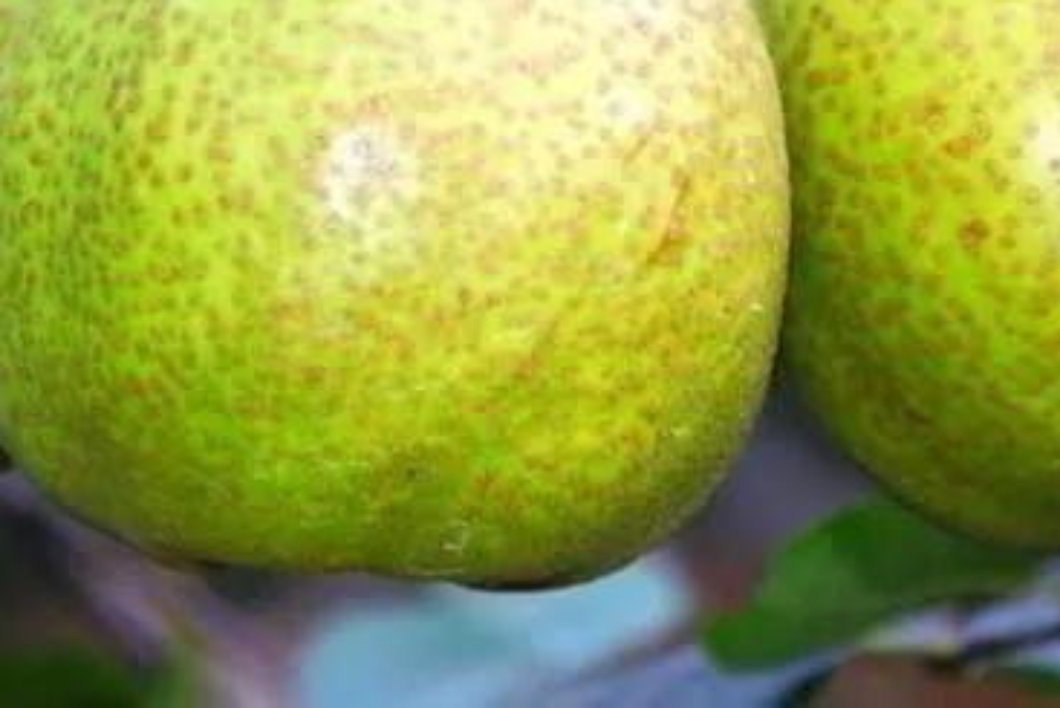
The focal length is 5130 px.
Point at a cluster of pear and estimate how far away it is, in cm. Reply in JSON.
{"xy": [400, 140], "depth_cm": 45.5}
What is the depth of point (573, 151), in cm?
46.1
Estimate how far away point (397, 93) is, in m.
0.457
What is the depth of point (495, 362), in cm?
46.0
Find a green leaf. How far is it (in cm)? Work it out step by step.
Pixel: (859, 582)
Edges: (706, 628), (1038, 559)
Size in the image = sqrt((1038 - 706)**2 + (628 - 559)**2) = 339 px
Physical size ~ 4.2 cm
Distance = focal length * physical size / size in the image = 5130 * 4.2 / 339 = 63.6 cm
